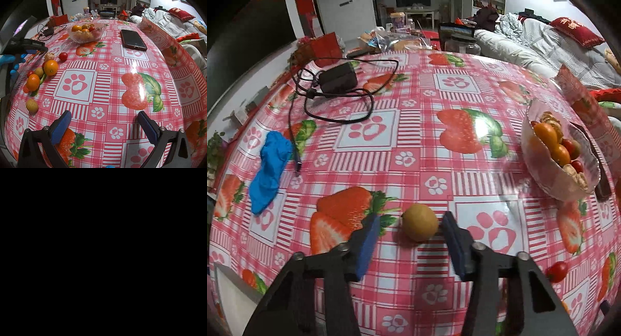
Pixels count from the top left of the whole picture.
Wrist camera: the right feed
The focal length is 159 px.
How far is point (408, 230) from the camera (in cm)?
10.6
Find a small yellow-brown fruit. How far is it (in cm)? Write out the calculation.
Position in the image: (420, 225)
Opposite edges: (405, 210), (433, 236)
Apparent size = sqrt((433 - 405)^2 + (236 - 210)^2) = 38 px
Physical size: about 2.7 cm
Depth = focal length * physical size / apparent size = 159 * 2.7 / 38 = 11.3 cm
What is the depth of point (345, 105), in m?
0.214
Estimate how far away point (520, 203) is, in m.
0.123
